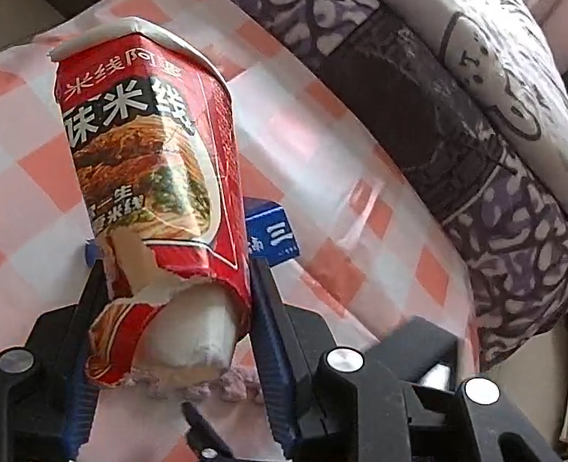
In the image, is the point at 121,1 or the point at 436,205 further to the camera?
the point at 436,205

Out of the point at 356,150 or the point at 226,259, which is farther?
the point at 356,150

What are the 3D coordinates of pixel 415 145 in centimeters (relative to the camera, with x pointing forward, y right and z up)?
(58.1, 17.5, 10.4)

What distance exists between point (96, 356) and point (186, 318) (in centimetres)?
2.0

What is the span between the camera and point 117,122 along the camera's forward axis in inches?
3.80

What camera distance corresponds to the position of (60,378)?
0.073 metres

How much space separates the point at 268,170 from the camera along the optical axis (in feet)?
1.436

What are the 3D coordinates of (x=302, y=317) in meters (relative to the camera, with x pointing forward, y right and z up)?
(0.102, 0.004, -0.019)

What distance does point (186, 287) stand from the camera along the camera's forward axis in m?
0.089

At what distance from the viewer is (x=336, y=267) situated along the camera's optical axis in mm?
435

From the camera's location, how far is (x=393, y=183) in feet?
1.834

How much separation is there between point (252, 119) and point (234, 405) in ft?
0.911

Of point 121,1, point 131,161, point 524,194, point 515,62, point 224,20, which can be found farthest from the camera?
point 515,62

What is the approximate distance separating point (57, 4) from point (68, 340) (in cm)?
86.9

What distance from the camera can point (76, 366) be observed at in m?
0.076

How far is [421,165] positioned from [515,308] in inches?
10.19

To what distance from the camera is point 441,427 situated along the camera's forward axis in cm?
7.7

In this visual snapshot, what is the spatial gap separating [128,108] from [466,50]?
620 mm

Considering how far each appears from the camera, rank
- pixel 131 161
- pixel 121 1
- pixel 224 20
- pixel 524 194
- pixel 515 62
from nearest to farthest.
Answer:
pixel 131 161, pixel 121 1, pixel 224 20, pixel 524 194, pixel 515 62

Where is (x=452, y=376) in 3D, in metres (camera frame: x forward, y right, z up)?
(0.210, 0.085, -0.072)

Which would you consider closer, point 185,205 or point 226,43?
point 185,205

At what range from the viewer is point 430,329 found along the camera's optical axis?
8.44 inches

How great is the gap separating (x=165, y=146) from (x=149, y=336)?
0.132 ft
